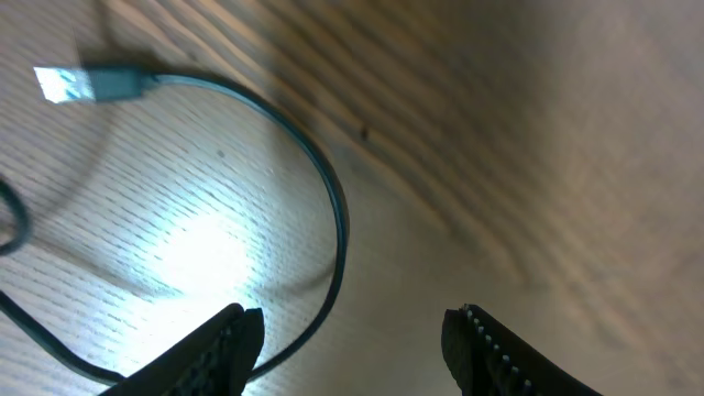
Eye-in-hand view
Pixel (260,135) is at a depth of 16.1 centimeters.
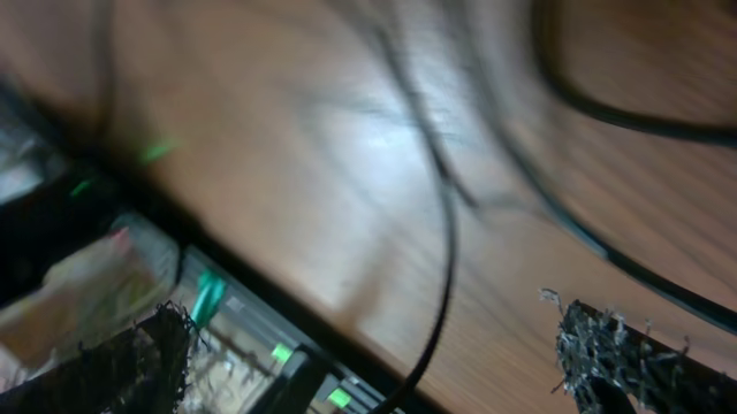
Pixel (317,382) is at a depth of 30.7 centimeters.
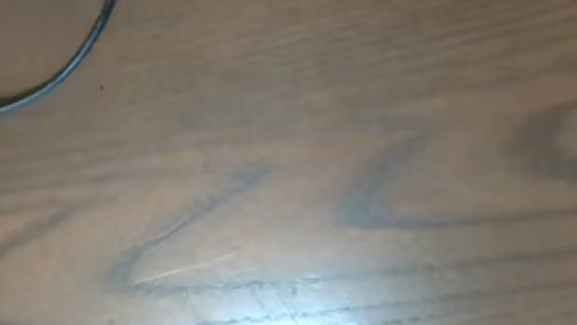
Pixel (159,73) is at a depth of 37.8 centimeters.
